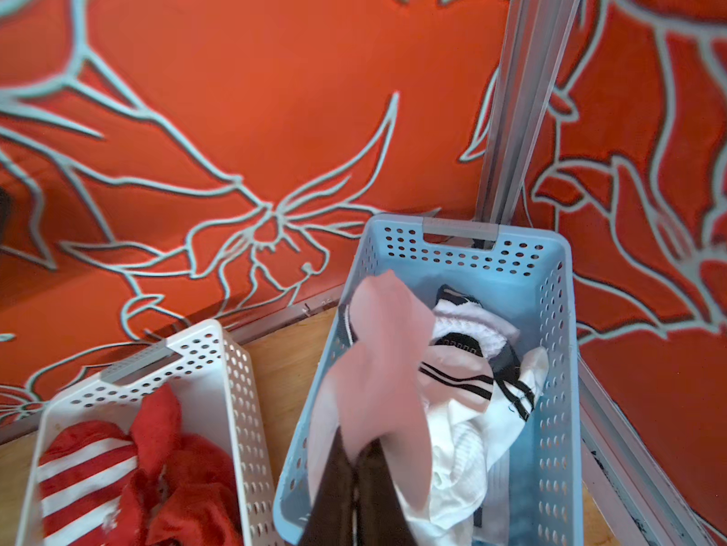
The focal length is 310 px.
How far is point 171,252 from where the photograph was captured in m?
0.318

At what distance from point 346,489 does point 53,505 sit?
0.390m

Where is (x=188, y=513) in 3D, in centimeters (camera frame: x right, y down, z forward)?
(-13.7, 17.4, 23.8)

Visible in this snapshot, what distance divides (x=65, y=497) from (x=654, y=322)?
0.545 meters

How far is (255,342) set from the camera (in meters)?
0.411

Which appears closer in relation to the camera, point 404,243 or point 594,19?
point 594,19

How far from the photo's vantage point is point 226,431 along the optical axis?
357 mm

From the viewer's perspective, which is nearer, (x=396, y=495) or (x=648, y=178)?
(x=396, y=495)

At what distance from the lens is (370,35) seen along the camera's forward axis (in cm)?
23.0

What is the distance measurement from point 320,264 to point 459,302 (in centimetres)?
18.2

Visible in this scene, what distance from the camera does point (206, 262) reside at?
0.343m

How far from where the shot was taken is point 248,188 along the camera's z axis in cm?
29.3

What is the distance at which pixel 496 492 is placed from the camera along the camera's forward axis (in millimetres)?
279

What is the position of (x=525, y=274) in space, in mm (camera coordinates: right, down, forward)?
(188, 1, 359)

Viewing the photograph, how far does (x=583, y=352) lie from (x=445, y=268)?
0.179 m

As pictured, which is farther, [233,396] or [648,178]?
[233,396]

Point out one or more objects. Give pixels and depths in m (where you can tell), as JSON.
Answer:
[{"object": "white sock", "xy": [382, 368]}, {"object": "blue basket", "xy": [554, 292], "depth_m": 0.307}]

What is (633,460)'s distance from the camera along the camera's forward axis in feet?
1.020
